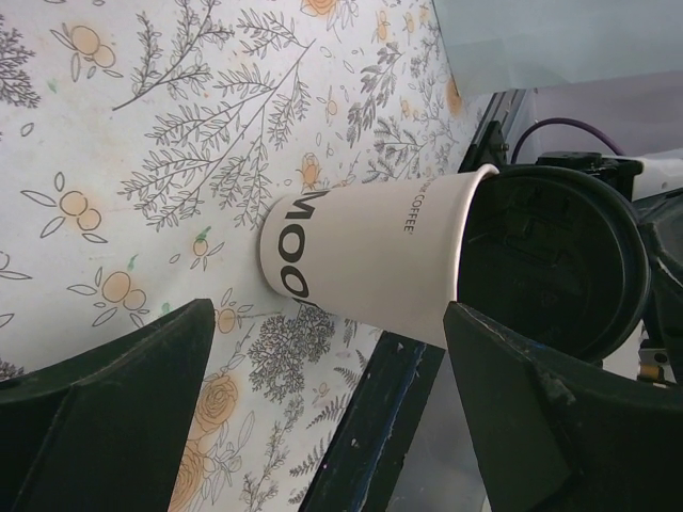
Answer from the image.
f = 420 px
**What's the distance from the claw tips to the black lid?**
9.0 cm

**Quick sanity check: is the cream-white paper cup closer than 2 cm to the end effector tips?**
no

